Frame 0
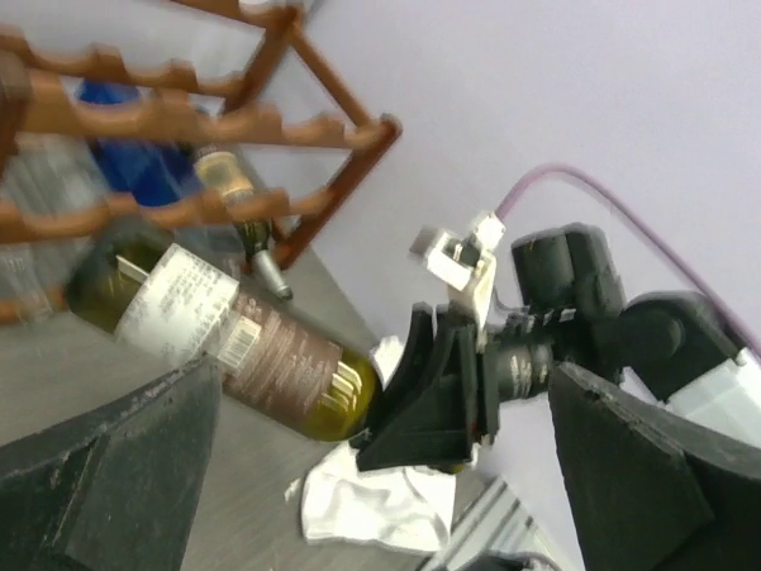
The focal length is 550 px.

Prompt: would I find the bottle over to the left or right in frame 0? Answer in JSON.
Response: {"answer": "left"}

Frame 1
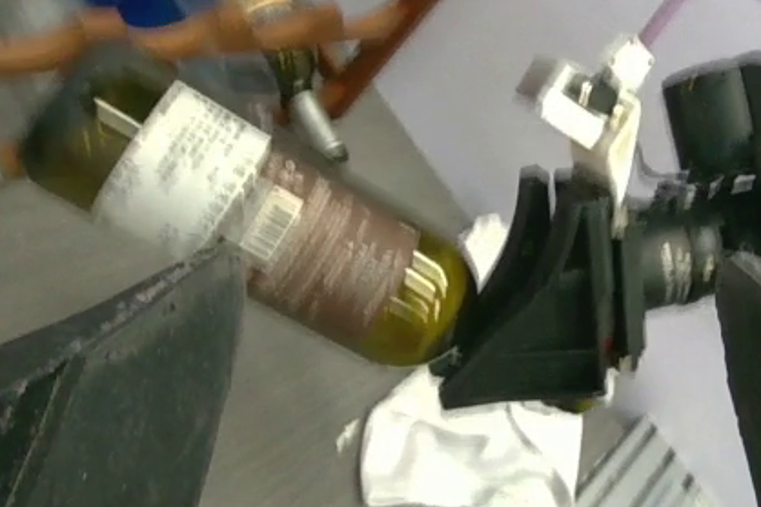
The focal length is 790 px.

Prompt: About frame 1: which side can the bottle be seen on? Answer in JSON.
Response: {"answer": "left"}

